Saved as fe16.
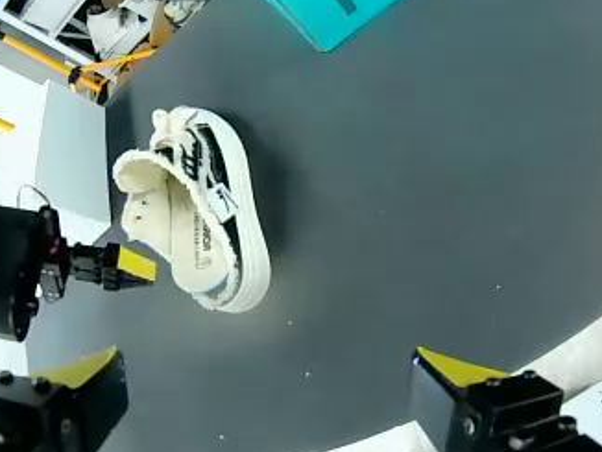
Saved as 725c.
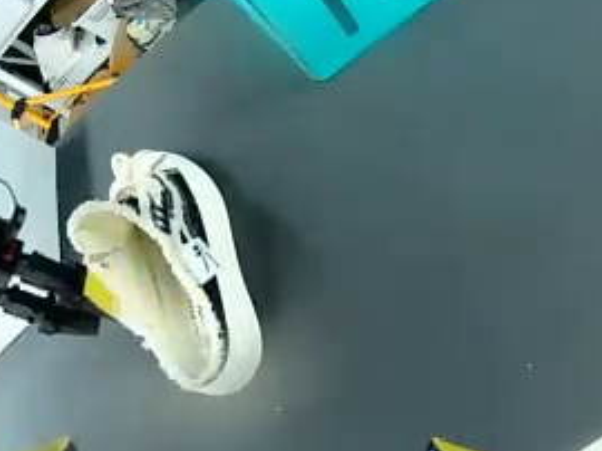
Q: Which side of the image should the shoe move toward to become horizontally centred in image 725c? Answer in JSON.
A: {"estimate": "right"}
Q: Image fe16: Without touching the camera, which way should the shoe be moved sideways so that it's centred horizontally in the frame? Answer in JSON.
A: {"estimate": "right"}
